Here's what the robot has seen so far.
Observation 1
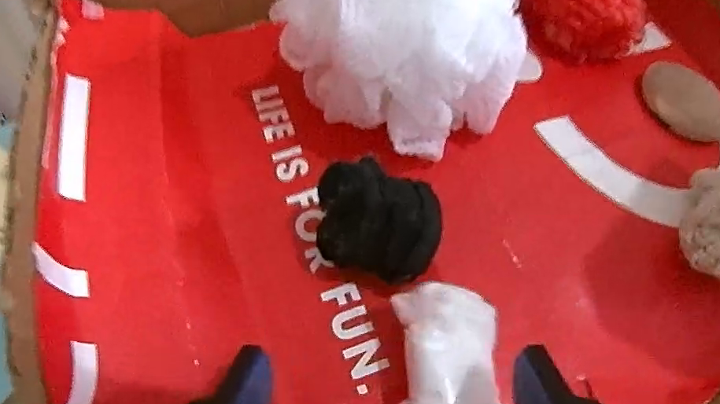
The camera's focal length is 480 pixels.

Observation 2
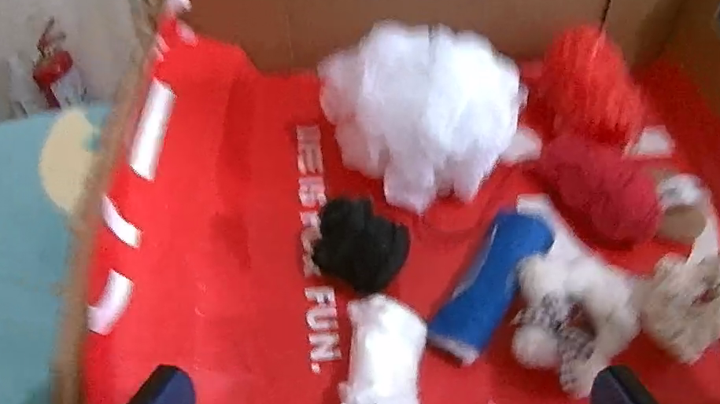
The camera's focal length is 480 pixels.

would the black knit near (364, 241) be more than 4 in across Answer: No.
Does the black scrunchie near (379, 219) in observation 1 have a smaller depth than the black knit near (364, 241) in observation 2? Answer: Yes.
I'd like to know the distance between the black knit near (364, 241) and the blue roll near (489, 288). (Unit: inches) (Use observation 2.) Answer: 2.2 in.
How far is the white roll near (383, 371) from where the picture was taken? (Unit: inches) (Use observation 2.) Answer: 6.7 in.
